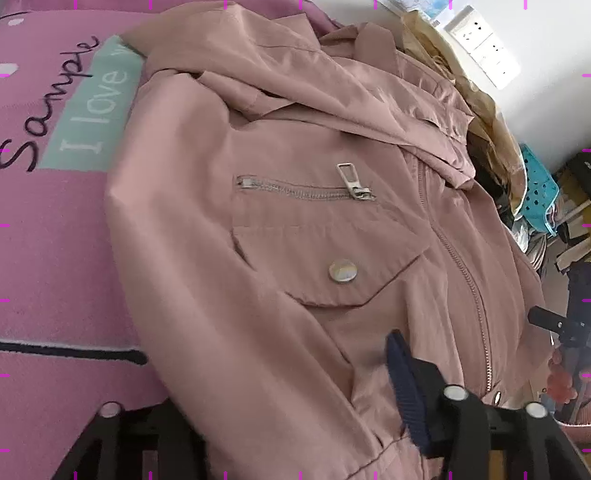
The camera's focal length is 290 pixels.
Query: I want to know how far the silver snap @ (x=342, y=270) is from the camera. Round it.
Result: 15 cm.
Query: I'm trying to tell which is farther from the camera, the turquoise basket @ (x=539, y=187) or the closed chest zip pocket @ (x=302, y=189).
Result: The turquoise basket.
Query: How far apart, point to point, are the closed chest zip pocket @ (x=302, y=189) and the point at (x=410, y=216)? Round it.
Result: 8 cm.
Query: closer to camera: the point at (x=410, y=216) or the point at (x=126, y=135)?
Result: The point at (x=126, y=135).
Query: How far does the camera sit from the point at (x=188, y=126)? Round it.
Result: 14 cm.
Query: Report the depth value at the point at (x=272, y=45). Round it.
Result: 19 cm.
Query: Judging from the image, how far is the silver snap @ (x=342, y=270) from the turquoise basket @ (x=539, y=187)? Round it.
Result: 94 cm.
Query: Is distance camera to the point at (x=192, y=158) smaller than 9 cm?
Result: No.
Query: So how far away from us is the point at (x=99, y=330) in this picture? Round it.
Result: 9 cm.
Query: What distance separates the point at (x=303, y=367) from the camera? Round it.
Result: 9 cm.
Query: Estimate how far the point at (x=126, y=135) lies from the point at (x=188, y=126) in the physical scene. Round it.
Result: 4 cm.
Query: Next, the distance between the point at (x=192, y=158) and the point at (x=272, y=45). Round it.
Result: 13 cm.
